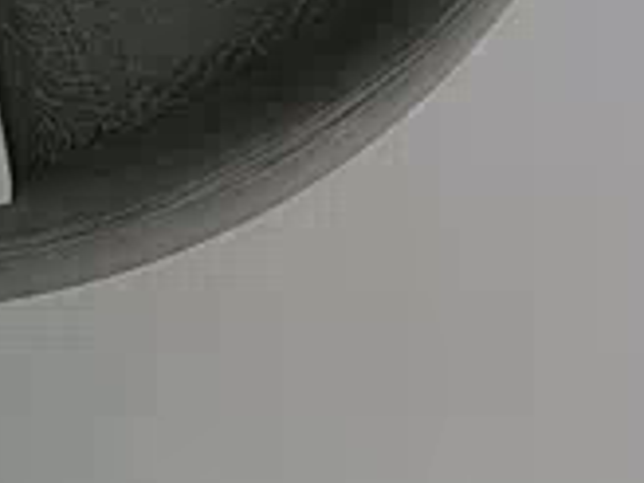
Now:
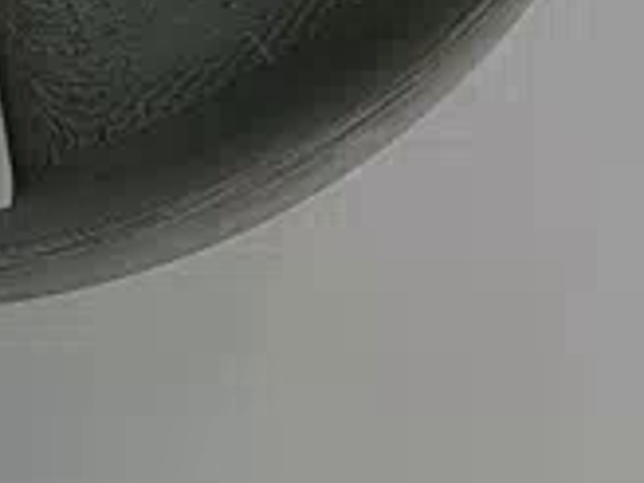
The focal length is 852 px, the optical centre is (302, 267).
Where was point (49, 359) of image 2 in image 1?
[40, 325]
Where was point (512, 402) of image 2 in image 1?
[369, 354]
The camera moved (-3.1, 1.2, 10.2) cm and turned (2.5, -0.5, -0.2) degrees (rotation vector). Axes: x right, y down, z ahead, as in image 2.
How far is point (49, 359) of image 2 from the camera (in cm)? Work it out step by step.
Match in image 1: (40, 325)
Lens distortion: small
With the camera's turn undone = (40, 325) rotated by (-2.5, 0.5, 0.2) degrees = (47, 361)
Parallax in x = 47 - 49 = -2 px, too small to triangulate
Depth ≈ 23.7 cm
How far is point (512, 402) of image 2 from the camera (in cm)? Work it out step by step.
Match in image 1: (369, 354)
Lens distortion: small
With the camera's turn undone = (369, 354) rotated by (-2.5, 0.5, 0.2) degrees = (377, 392)
Parallax in x = 377 - 512 = -135 px
Pixels from centre = 377 - 302 = 75 px
Depth = (focal length · move right - pixels from centre · move ahead) / parallax = (852 · (-3.1) - 75 · 10.2) / (-135) = (-2641.2 - 765) / (-135) = -3406.2 / (-135) = 25.2 cm
